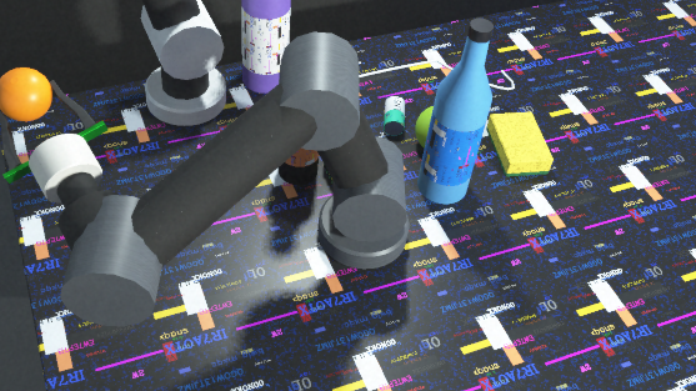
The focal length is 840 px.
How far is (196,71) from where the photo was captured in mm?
1257

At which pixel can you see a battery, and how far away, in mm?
[394, 116], 1329 mm

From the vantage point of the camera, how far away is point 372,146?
1.054m

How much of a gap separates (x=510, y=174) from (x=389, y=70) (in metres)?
0.297

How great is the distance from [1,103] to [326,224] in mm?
447

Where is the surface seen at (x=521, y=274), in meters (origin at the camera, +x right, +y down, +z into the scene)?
(0.243, 0.110, 1.182)

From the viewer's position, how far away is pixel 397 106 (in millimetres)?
1345

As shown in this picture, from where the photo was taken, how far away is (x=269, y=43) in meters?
1.311

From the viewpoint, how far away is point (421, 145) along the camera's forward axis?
1315 millimetres

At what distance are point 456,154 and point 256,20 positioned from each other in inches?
14.76

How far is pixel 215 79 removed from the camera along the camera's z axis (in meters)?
1.349

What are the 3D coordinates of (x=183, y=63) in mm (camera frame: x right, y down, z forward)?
(-244, -196, 1233)

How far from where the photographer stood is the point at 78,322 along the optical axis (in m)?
1.067

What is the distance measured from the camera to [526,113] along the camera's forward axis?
4.467ft
